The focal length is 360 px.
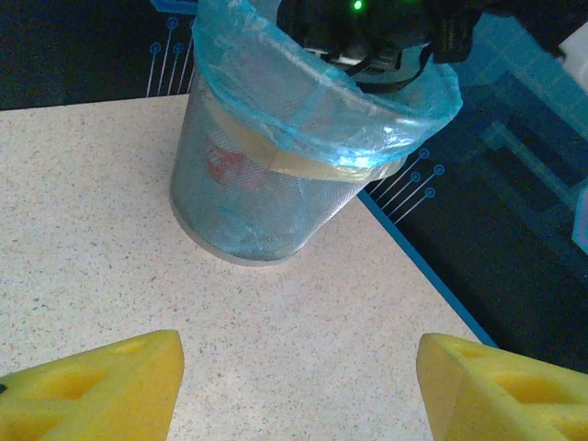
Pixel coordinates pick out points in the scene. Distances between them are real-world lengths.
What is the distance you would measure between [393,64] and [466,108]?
11.85 inches

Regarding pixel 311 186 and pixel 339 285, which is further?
pixel 339 285

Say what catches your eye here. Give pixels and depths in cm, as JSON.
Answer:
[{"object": "bag", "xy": [277, 83], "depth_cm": 25.5}, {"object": "bin", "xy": [267, 203], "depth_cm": 36.5}]

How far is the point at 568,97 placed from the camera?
44.7 centimetres

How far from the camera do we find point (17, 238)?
0.362 m

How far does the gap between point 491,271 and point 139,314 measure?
0.528m

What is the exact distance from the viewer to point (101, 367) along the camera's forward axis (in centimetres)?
7.0

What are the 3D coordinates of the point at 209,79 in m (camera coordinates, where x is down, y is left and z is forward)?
(-0.115, 0.069, 0.291)

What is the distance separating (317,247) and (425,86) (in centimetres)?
27.3

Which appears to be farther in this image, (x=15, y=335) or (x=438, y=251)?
(x=438, y=251)

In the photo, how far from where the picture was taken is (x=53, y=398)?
0.065 metres

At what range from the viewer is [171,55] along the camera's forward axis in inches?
20.96

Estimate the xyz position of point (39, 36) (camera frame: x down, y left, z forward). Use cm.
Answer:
(-20.8, 28.7, 40.0)

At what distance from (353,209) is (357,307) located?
0.189 metres

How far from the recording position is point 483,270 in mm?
589

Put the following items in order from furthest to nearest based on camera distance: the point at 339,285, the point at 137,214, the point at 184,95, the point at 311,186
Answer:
the point at 184,95
the point at 339,285
the point at 137,214
the point at 311,186

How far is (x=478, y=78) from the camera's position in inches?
20.01

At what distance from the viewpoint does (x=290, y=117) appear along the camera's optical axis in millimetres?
269
